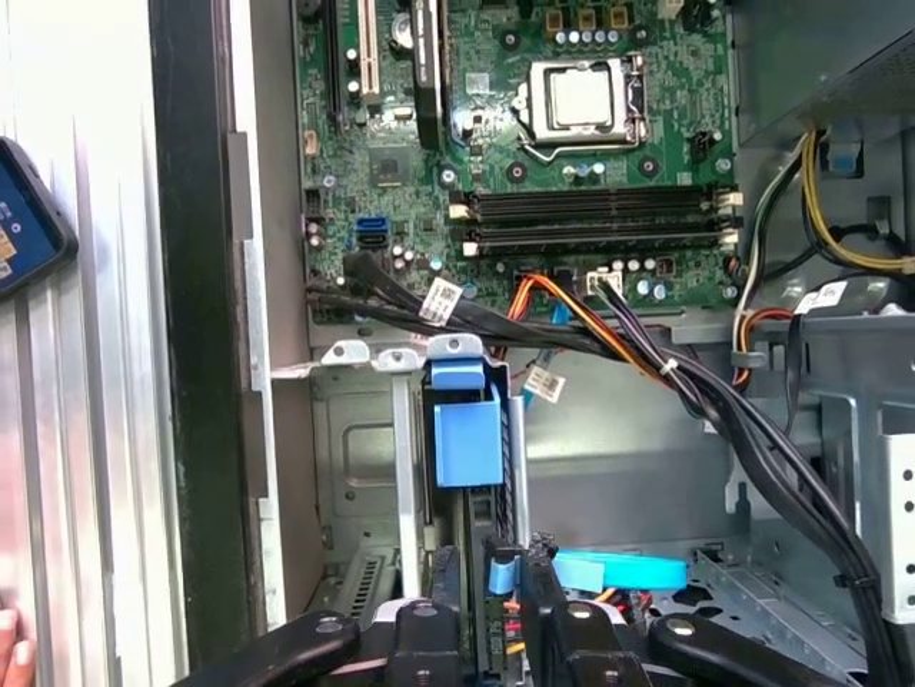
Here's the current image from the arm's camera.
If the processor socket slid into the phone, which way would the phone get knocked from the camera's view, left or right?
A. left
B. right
A

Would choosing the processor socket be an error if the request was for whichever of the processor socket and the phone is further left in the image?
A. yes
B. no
A

